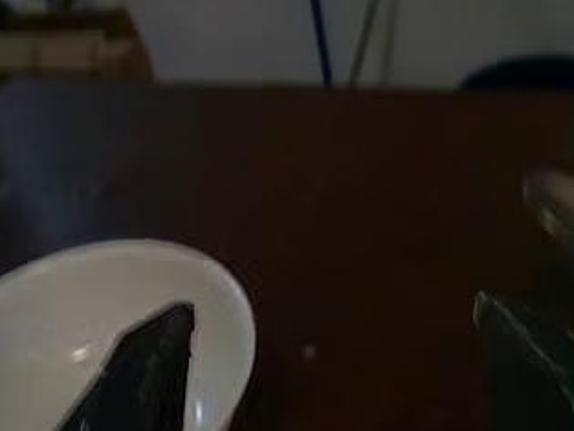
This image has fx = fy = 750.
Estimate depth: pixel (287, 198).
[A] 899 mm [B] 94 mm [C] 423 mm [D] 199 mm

[C]

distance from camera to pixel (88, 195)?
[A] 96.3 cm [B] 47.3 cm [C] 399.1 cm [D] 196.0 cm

[B]

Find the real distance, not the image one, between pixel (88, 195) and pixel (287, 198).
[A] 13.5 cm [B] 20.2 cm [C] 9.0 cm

[A]

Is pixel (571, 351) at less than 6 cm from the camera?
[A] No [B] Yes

[A]

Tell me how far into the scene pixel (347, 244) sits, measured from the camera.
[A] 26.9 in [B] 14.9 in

[B]

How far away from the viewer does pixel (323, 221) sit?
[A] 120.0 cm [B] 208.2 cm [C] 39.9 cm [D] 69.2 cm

[C]

